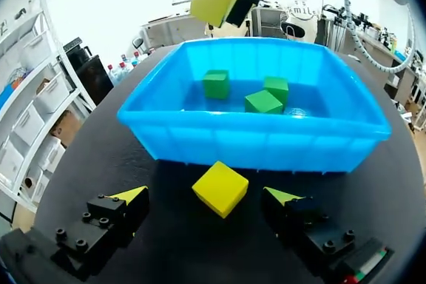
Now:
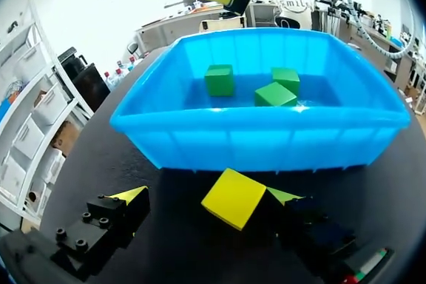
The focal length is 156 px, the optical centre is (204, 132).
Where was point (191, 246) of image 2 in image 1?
[178, 229]
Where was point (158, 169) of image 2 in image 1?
[155, 160]
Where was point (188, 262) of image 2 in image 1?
[173, 243]
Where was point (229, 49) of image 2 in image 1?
[228, 55]
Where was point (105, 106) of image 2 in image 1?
[108, 100]
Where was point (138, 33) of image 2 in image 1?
[144, 28]
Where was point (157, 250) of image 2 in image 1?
[148, 231]
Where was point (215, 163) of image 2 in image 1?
[205, 157]
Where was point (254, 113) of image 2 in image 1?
[234, 117]
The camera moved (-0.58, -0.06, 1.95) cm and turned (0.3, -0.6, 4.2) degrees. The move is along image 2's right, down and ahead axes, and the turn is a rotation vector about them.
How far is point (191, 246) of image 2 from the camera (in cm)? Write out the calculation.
In image 1: (178, 229)
Lens distortion: too large to triangulate
Estimated depth ≈ 9.5 cm
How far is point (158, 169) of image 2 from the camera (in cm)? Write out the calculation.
In image 1: (155, 160)
Lens distortion: small
Corrected for the turn = (155, 160) rotated by (-0.3, 0.6, -4.2) degrees = (159, 164)
Shift in y = 164 − 169 = -5 px, too small to triangulate
Estimated depth ≈ 14.8 cm
